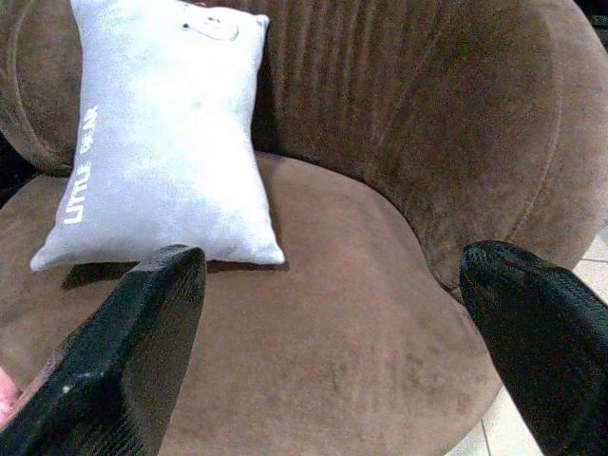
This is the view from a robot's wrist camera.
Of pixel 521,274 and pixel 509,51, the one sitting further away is pixel 509,51.
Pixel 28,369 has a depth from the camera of 42.7 centimetres.
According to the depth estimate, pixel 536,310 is 7.4 centimetres from the camera.
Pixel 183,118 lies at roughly 45.9 centimetres from the camera.
